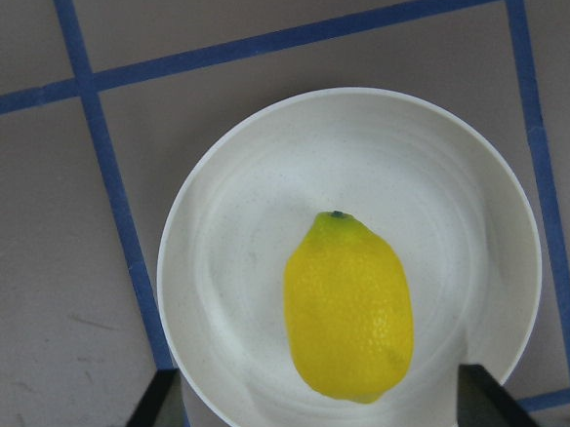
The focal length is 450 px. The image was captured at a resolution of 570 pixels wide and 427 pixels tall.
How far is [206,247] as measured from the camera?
248 mm

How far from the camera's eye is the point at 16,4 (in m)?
0.24

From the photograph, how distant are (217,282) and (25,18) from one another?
0.17 meters

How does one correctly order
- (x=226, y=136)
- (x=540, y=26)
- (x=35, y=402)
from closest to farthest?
(x=226, y=136)
(x=540, y=26)
(x=35, y=402)

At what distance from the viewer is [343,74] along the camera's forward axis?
244mm

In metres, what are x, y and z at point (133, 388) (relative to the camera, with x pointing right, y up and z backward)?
(-0.089, -0.103, -0.267)

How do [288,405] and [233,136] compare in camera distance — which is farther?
[288,405]

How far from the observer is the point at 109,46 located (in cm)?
24.0

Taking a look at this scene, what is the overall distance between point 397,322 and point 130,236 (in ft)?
0.50

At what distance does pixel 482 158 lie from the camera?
229mm

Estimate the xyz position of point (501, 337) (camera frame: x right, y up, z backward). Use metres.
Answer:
(0.117, -0.067, -0.245)

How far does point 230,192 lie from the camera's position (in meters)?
0.24

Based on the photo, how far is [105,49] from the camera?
24.0cm

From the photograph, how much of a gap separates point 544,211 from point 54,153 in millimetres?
274

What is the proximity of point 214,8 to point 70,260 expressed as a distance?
0.16 m

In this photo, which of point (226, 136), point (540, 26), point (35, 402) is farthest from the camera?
point (35, 402)

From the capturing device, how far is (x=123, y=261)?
25.6 centimetres

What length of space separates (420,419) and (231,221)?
15.2cm

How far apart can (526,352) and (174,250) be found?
0.692 ft

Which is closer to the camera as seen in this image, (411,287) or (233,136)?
(233,136)

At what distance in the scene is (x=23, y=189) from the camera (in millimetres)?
250

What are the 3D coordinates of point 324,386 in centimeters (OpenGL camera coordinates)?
(1.8, -7.8, -20.4)

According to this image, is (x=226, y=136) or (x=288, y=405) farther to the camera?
(x=288, y=405)
